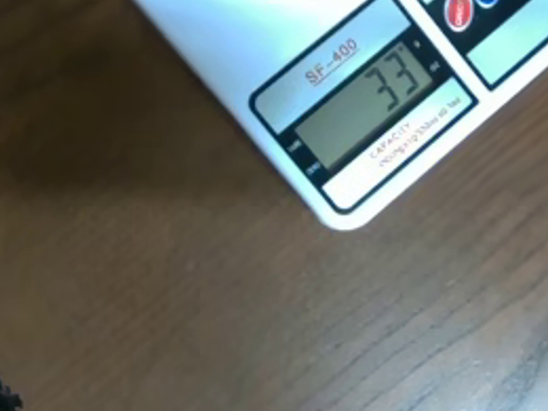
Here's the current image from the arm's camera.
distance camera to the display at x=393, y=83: 253 mm
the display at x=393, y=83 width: 20 mm
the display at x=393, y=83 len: 51 mm
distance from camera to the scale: 252 mm
